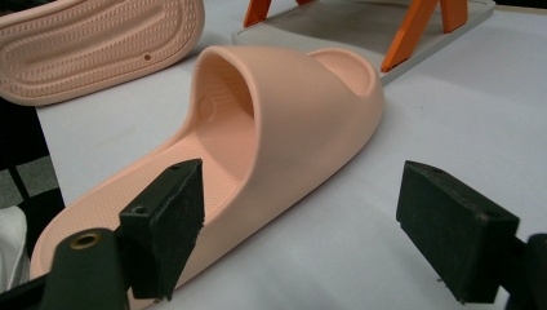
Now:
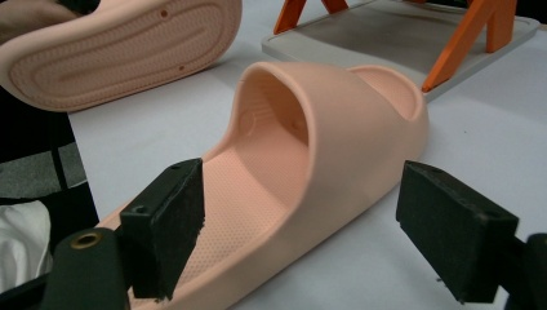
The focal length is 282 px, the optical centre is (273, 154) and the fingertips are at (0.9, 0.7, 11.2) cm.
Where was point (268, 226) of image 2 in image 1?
[223, 201]
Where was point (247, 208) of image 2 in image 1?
[204, 187]
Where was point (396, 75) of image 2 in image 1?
[353, 56]
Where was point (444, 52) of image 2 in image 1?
[399, 32]
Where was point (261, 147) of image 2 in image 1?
[222, 132]
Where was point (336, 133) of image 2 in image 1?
[282, 110]
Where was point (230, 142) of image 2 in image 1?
[190, 128]
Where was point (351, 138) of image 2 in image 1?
[299, 115]
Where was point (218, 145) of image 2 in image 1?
[179, 131]
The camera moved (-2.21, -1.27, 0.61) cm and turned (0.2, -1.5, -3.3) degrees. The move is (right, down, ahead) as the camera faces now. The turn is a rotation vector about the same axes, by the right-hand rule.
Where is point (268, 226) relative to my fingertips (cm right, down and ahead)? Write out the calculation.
In image 1: (223, 201)
Lens distortion: small
Corrected for the turn = (223, 201) rotated by (-0.2, 1.5, 3.3) degrees = (228, 199)
Disparity in x = 228 - 268 = -40 px
Pixels from centre = 228 - 273 = -45 px
Depth = (focal length · move right - pixels from centre · move ahead) / disparity = (282 · (-2.21) - (-45) · 0.61) / (-40) = (-623.22 - (-27.45)) / (-40) = -595.77 / (-40) = 14.9 cm
Right of the camera = (x - centre x) · depth / focal length = (268 - 273) · 14.9 / 282 = -0.3 cm
Down from the camera = (y - centre y) · depth / focal length = (226 - 154) · 14.9 / 282 = 3.8 cm
Offset = (right, down, depth) - fingertips = (-0.3, 3.8, 14.9) - (0.9, 0.7, 11.2) = (-1.2, 3.1, 3.7) cm
Between the fingers? no
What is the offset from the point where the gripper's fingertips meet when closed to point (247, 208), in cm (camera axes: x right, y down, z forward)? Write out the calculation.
In image 1: (204, 187)
Lens distortion: small
Corrected for the turn = (204, 187) rotated by (-0.2, 1.5, 3.3) degrees = (210, 184)
Disparity in x = 210 - 247 = -37 px
Pixels from centre = 210 - 273 = -63 px
Depth = (focal length · move right - pixels from centre · move ahead) / disparity = (282 · (-2.21) - (-63) · 0.61) / (-37) = (-623.22 - (-38.43)) / (-37) = -584.79 / (-37) = 15.8 cm
Right of the camera = (x - centre x) · depth / focal length = (247 - 273) · 15.8 / 282 = -1.5 cm
Down from the camera = (y - centre y) · depth / focal length = (208 - 154) · 15.8 / 282 = 3.0 cm
Offset = (right, down, depth) - fingertips = (-1.5, 3.0, 15.8) - (0.9, 0.7, 11.2) = (-2.4, 2.3, 4.6) cm
Between the fingers? no
